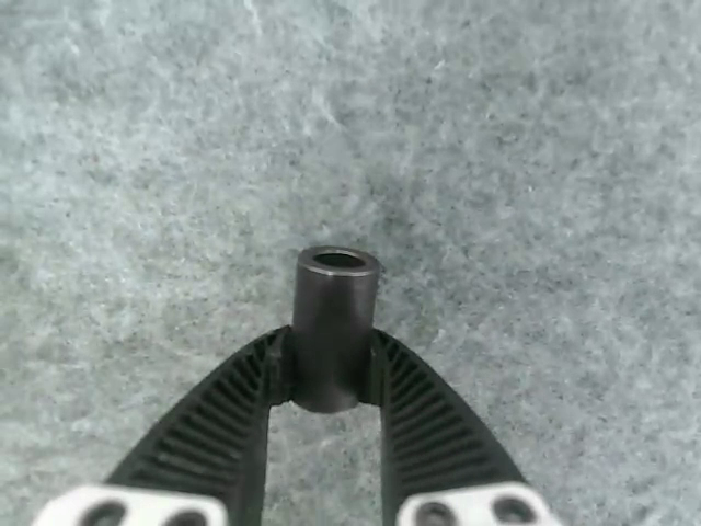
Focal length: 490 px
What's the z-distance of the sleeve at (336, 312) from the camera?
11.3 cm.
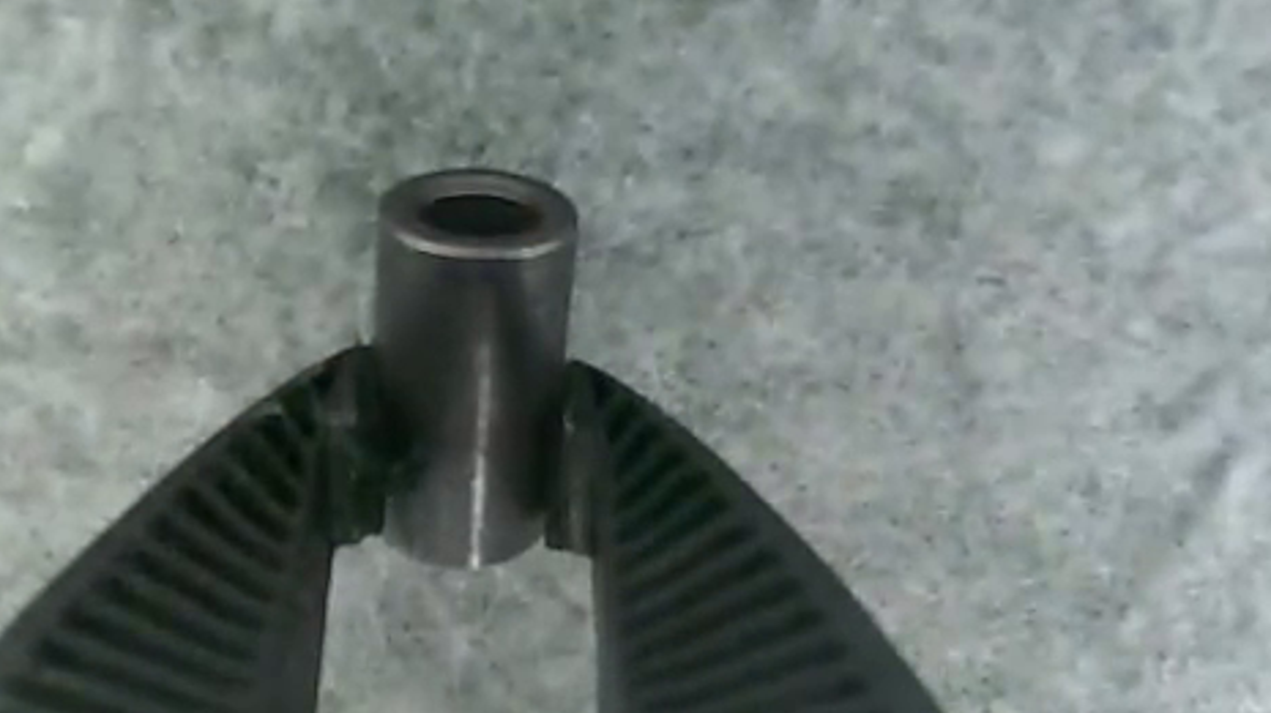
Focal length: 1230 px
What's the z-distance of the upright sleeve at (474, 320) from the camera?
11.1 cm.
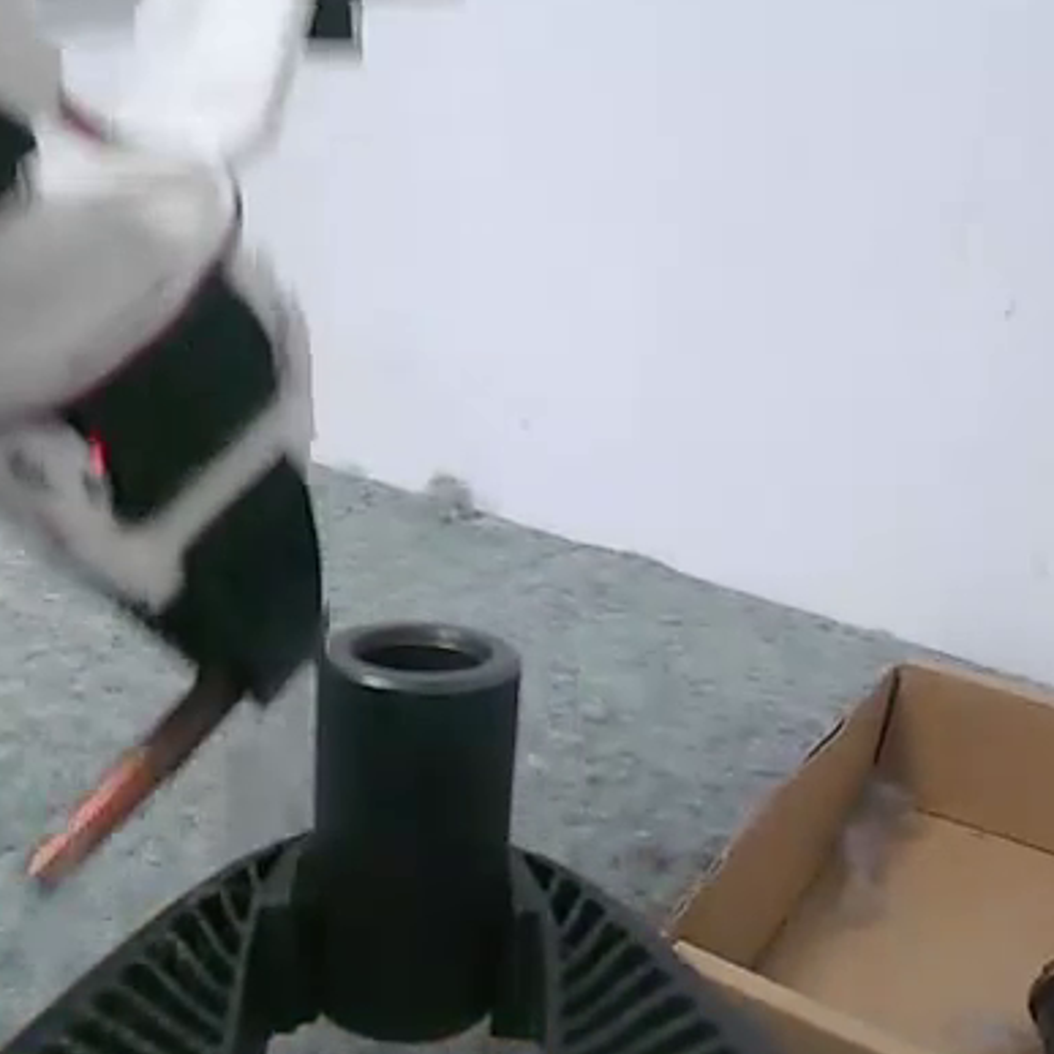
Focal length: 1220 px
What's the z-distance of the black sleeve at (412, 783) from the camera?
10.8 cm.
